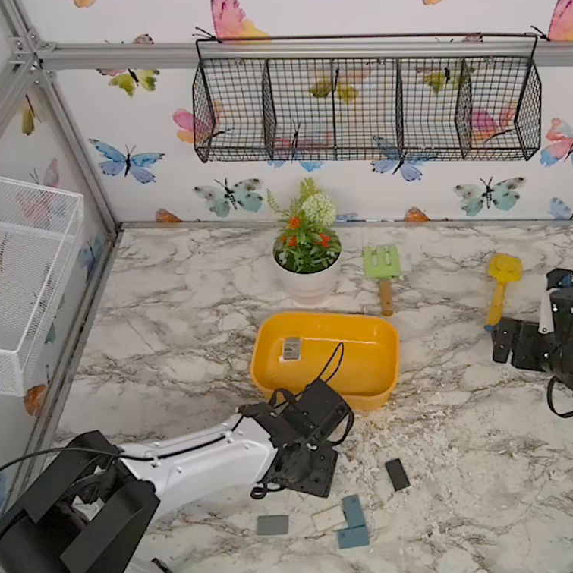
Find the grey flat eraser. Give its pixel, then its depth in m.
(263, 523), 0.843 m
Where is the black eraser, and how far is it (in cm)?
(394, 467), 89.3 cm
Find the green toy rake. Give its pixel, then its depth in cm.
(385, 265), 116.5 cm
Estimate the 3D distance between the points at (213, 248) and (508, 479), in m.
0.724
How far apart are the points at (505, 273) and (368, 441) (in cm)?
43.0
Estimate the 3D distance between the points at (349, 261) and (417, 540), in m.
0.549
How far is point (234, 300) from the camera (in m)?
1.112
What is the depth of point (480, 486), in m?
0.882
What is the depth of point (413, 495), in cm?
87.5
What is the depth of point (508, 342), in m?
0.819
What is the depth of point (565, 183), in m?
1.177
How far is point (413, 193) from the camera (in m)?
1.218
